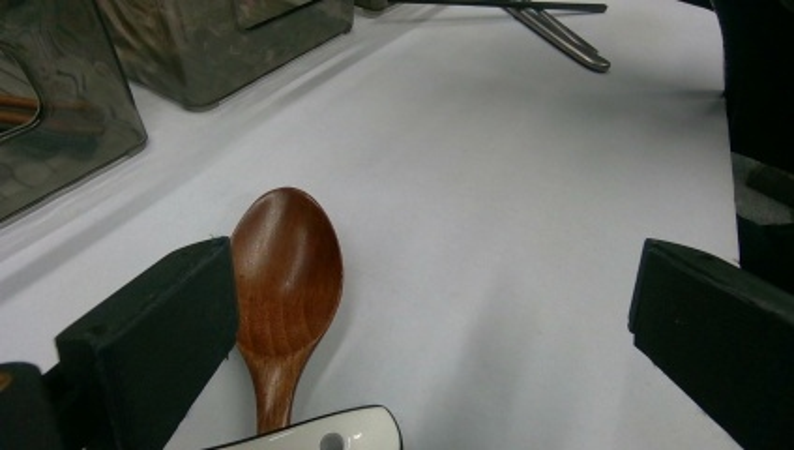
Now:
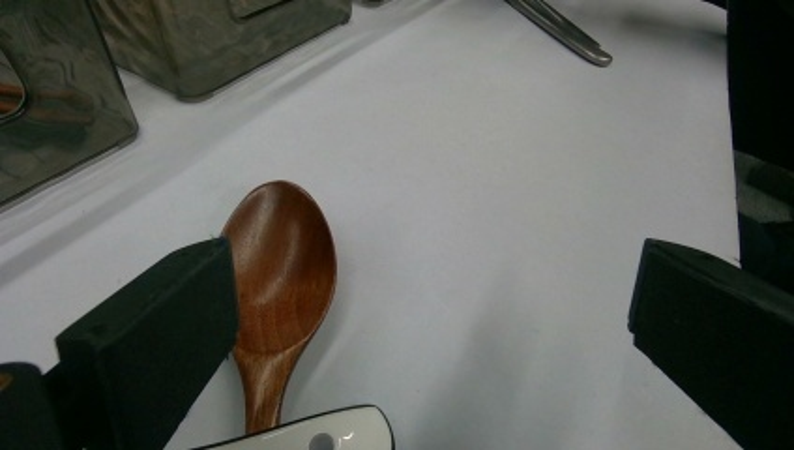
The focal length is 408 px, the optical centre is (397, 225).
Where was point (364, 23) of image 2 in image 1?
[365, 32]
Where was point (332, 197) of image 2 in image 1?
[337, 203]
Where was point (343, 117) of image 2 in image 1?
[347, 124]
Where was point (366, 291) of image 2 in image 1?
[371, 294]
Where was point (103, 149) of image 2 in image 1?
[113, 158]
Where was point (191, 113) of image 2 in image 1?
[198, 122]
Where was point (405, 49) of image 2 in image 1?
[406, 57]
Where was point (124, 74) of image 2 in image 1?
[134, 85]
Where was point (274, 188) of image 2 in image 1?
[281, 194]
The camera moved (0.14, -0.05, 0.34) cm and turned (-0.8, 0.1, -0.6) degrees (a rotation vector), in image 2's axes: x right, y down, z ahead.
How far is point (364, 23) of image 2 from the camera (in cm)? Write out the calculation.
Same point in image 1: (365, 32)
Lens distortion: small
Corrected for the turn = (365, 32) rotated by (0.8, -0.1, 0.6) degrees = (366, 25)
Parallax in x = 366 − 364 = 2 px, too small to triangulate
Estimated depth ≈ 29.8 cm
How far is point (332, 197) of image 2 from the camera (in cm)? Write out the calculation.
Same point in image 1: (337, 203)
Lens distortion: small
Corrected for the turn = (337, 203) rotated by (0.8, -0.1, 0.6) degrees = (336, 197)
Parallax in x = 336 − 332 = 4 px, too small to triangulate
Estimated depth ≈ 18.2 cm
